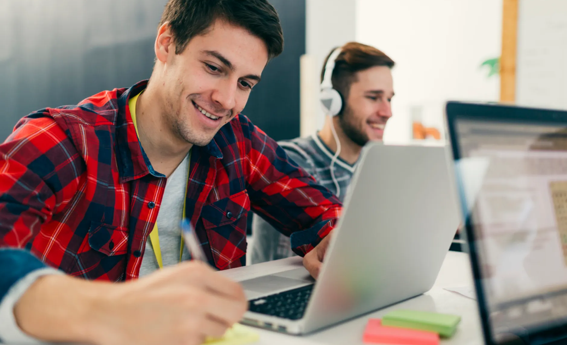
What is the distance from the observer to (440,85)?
475cm

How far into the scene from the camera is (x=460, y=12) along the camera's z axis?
4581 mm

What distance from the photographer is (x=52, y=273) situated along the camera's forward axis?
52 centimetres

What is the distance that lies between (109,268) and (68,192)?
0.18m

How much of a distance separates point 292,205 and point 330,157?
70 centimetres

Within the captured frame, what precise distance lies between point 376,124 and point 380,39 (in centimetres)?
336

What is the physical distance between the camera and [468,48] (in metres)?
4.55

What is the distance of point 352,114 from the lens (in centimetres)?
202

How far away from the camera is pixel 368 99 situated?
202 cm

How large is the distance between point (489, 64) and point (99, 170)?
4171 millimetres

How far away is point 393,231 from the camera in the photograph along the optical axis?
633 millimetres

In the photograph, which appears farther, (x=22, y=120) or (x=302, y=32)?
(x=302, y=32)

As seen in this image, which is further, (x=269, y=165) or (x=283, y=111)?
(x=283, y=111)

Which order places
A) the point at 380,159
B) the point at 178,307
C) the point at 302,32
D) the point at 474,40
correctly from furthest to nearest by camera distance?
the point at 474,40, the point at 302,32, the point at 380,159, the point at 178,307

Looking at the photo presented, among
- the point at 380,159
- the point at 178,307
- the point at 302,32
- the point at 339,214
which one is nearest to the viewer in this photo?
the point at 178,307

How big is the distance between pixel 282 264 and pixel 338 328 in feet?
1.28

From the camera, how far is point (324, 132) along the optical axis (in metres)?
2.06

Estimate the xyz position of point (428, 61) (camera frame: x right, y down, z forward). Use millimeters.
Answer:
(1437, -1101, 4802)

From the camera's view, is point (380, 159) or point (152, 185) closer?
point (380, 159)

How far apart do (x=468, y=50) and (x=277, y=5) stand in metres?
2.71

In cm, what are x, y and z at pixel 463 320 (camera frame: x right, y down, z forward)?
(24, 20, 64)

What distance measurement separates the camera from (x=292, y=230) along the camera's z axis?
49.2 inches

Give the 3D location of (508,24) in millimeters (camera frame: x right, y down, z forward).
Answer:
(960, -629, 2061)
